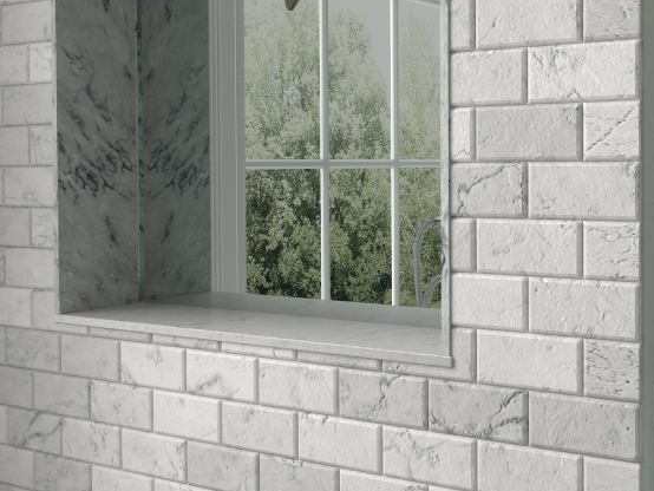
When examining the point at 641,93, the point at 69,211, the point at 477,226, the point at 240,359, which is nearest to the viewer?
the point at 641,93

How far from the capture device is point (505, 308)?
1246 millimetres

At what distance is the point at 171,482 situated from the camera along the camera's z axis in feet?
5.15

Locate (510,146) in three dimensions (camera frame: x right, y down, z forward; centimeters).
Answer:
(22, -12, 123)

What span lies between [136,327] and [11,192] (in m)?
0.35

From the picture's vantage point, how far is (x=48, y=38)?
1.66 meters

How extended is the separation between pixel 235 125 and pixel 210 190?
12cm

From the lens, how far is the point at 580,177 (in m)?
1.18

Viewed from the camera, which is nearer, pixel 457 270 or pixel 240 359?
pixel 457 270

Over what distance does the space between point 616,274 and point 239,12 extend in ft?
2.61

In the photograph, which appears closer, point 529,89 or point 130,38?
point 529,89

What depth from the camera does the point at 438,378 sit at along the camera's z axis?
131 centimetres

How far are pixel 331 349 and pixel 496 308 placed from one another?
0.24 m

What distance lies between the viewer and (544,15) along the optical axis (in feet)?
3.91

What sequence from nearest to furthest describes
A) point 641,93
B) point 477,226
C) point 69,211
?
point 641,93, point 477,226, point 69,211

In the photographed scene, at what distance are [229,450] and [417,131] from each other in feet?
1.73

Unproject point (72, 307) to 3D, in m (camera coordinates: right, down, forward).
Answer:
(-0.41, 0.10, 1.70)

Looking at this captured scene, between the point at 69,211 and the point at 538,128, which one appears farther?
the point at 69,211

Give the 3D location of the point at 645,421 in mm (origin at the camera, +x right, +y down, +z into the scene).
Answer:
(356, 197, 1183)

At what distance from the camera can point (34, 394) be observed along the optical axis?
1725 mm

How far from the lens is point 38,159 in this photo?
1.69 m

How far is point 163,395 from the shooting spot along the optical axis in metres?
1.56

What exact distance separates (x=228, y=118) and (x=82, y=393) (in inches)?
19.5
